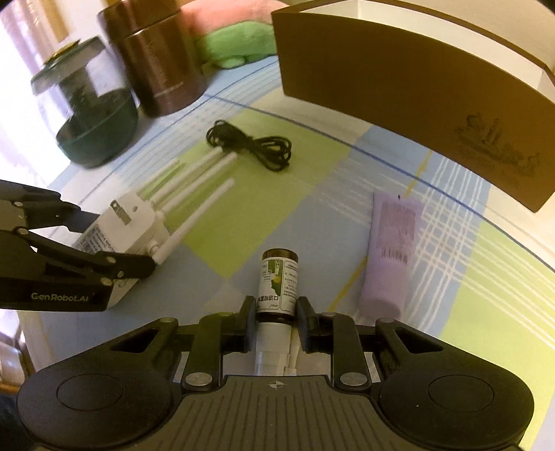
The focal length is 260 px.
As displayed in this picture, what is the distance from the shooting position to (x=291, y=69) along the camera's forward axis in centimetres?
27.4

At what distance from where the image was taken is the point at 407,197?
0.687 feet

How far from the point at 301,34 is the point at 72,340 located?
37.2 cm

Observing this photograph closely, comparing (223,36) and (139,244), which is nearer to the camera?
(139,244)

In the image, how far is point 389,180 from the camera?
0.729 ft

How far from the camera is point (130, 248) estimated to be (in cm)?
16.7

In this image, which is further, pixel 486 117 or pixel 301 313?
pixel 486 117

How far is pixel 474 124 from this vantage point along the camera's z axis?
17.8 cm

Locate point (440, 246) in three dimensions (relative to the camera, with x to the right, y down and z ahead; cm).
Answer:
(13.0, 1.5, 18.1)

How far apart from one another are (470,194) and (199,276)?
0.835ft

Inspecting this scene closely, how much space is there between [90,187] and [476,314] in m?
0.422

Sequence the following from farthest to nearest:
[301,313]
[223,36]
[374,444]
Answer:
[223,36] → [301,313] → [374,444]

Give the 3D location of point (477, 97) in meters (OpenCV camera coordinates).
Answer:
(0.171, -0.113, 0.157)

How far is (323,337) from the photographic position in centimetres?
9.3

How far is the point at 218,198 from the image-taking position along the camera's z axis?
0.745 ft

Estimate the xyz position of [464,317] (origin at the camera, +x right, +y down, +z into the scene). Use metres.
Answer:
(0.136, 0.064, 0.147)

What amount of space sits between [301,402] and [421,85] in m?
0.254

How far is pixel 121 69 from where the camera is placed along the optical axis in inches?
10.21

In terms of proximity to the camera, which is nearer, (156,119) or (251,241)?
(251,241)

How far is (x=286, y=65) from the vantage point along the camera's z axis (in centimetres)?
27.2

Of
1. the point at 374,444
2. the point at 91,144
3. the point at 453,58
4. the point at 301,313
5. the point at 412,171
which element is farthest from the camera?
the point at 91,144

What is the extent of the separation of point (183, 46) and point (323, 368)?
38.8cm

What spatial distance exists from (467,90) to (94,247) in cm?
33.3
